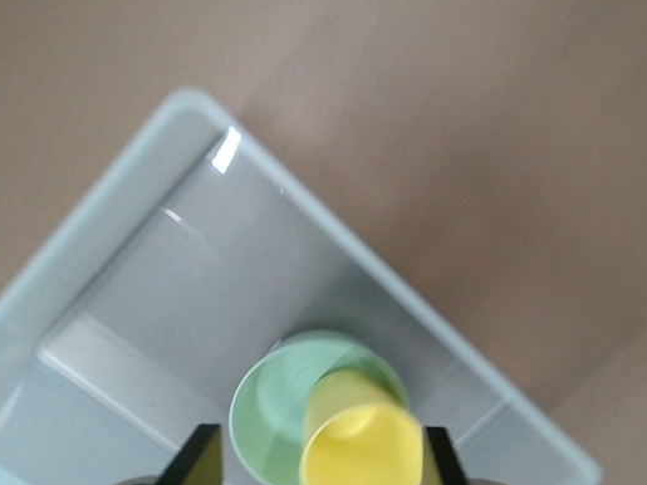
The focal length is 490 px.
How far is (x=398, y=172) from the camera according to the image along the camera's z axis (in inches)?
13.20

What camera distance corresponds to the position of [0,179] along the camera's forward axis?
336mm

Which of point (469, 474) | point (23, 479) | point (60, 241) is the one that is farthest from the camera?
point (469, 474)

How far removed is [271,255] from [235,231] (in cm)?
3.0

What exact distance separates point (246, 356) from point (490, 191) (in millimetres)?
215

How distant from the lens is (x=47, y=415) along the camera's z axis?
34.5 cm

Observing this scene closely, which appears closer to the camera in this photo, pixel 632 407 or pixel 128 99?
pixel 128 99

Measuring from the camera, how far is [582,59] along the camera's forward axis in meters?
0.318

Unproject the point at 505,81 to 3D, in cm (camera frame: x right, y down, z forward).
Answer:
(12.2, -10.8, 32.2)

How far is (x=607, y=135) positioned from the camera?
329 millimetres

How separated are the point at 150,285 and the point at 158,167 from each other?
110 mm

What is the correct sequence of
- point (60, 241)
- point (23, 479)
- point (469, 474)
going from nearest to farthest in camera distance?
point (60, 241) < point (23, 479) < point (469, 474)

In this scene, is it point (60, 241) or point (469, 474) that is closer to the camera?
point (60, 241)

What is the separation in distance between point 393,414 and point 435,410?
71mm

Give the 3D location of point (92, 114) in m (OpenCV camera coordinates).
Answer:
(-0.149, -0.082, 0.326)

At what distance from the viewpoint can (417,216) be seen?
343 mm

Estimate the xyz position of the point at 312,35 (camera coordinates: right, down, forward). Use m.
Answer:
(-0.007, -0.131, 0.315)

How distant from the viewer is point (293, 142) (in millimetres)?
331

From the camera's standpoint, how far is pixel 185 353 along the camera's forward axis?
14.37 inches

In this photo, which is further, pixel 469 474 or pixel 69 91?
pixel 469 474

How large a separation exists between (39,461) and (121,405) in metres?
0.064

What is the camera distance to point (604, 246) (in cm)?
34.7

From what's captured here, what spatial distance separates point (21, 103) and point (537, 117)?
0.339 meters
